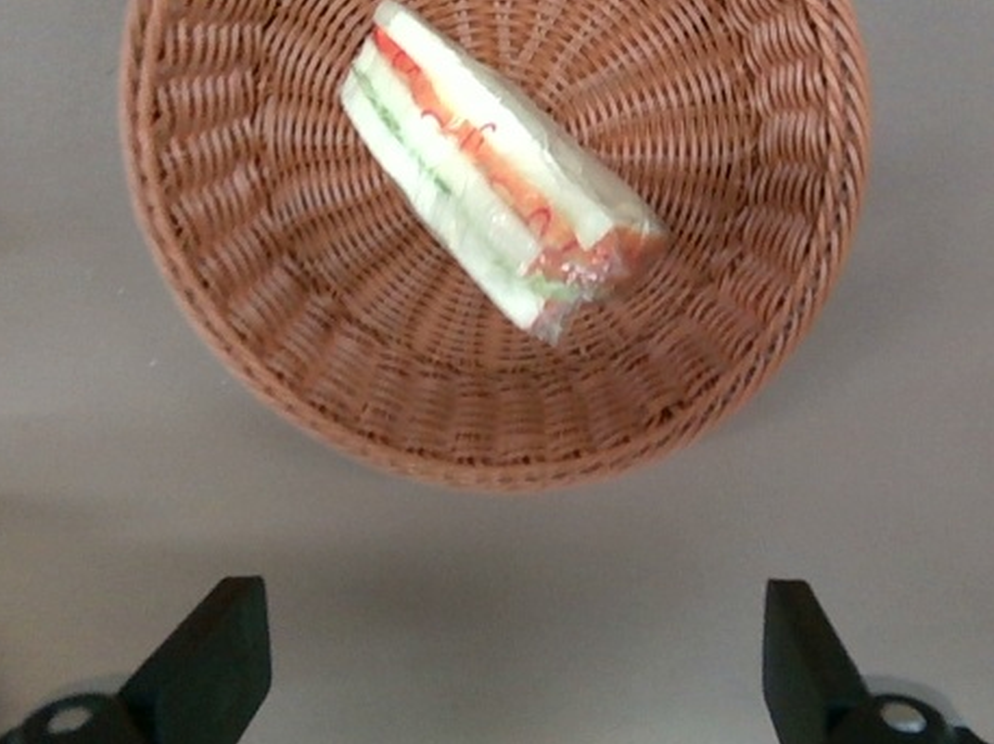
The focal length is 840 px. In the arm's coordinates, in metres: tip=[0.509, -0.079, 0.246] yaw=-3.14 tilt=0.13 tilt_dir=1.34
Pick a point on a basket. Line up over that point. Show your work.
Basket: pixel (231, 70)
Where the gripper would land: (572, 280)
Offset right in the image ~ -0.141 m
Offset up in the image ~ 0.098 m
Image right, in the arm's axes = (cos(yaw), sin(yaw)) = (cos(-3.14), sin(-3.14)) = (-1.000, -0.002)
Image up, in the arm's axes = (-sin(yaw), cos(yaw)) = (0.002, -1.000)
Move = offset right * image right + offset up * image up = -0.141 * (-1.000, -0.002) + 0.098 * (0.002, -1.000) = (0.141, -0.098) m
Target = tip + move = (0.509, -0.079) + (0.141, -0.098) = (0.650, -0.177) m
Length of the move = sqrt(0.141**2 + (-0.098)**2) = 0.172 m
Lined up before the move (within 0.02 m)? 0.172 >= 0.02, so no
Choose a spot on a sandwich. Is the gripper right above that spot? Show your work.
Sandwich: pixel (491, 200)
Where the gripper would land: (572, 280)
Offset right in the image ~ -0.022 m
Offset up in the image ~ 0.055 m
Image right, in the arm's axes = (cos(yaw), sin(yaw)) = (cos(-3.14), sin(-3.14)) = (-1.000, -0.002)
Image up, in the arm's axes = (-sin(yaw), cos(yaw)) = (0.002, -1.000)
Move = offset right * image right + offset up * image up = -0.022 * (-1.000, -0.002) + 0.055 * (0.002, -1.000) = (0.022, -0.055) m
Target = tip + move = (0.509, -0.079) + (0.022, -0.055) = (0.531, -0.134) m
Length of the move = sqrt(0.022**2 + (-0.055)**2) = 0.059 m
Lined up (within 0.02 m)? 0.059 >= 0.02, so no
